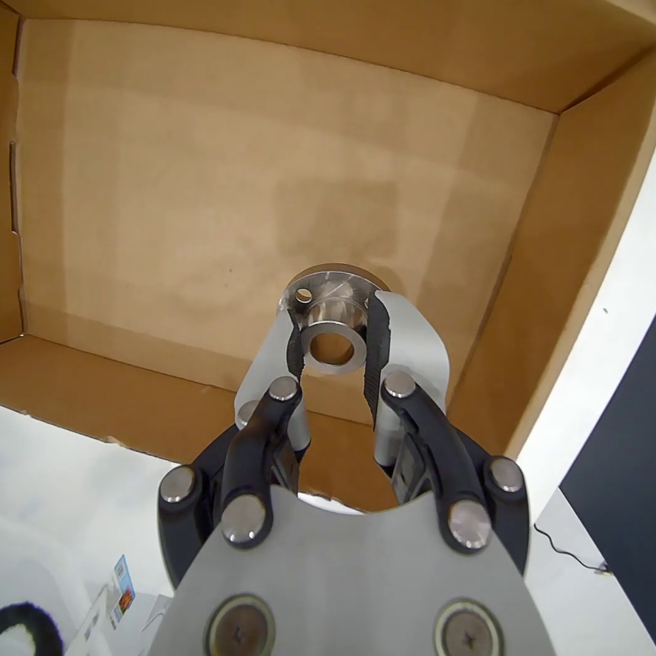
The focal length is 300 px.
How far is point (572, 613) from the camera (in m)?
1.335
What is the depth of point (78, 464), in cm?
24.4
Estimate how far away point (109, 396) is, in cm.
17.4
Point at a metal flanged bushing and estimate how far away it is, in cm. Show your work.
Position in the image: (327, 297)
Opposite edges: (311, 365), (343, 264)
Span in the image = √((343 − 311)² + (365 − 264)²) = 106 px
Real span ≈ 4.7 cm
Depth = focal length × real span ÷ span in the image = 300 × 4.7 ÷ 106 = 13.3 cm
